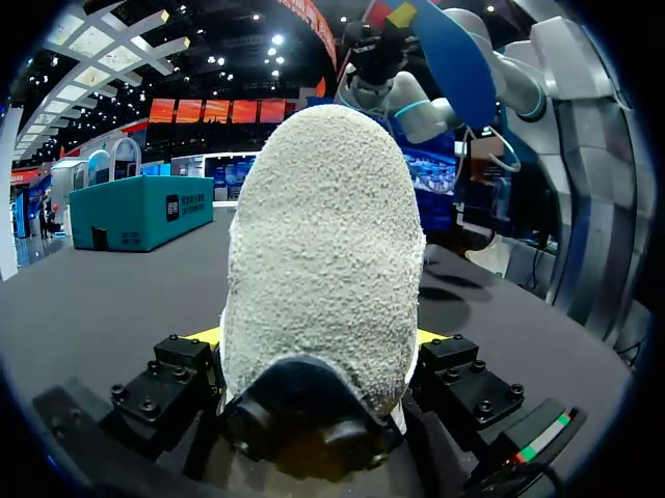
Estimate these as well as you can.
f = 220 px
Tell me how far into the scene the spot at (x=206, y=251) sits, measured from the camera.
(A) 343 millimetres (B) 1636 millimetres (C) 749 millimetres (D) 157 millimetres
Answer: (A)
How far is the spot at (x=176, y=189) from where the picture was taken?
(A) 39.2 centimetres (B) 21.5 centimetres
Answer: (A)
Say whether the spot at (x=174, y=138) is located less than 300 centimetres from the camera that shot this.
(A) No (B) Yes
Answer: (A)
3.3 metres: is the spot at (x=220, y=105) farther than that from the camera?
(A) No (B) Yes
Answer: (B)
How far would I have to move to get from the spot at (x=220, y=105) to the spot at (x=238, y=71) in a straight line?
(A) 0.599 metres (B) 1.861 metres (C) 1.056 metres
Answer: (C)
